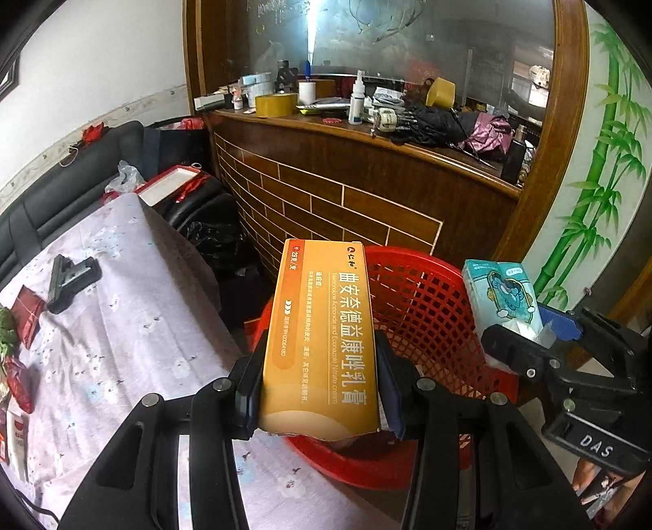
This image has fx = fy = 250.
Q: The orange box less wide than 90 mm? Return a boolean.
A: True
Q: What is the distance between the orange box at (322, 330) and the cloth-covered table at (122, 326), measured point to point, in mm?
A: 244
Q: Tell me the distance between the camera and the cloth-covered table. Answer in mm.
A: 203
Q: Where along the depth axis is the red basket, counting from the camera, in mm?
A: 258
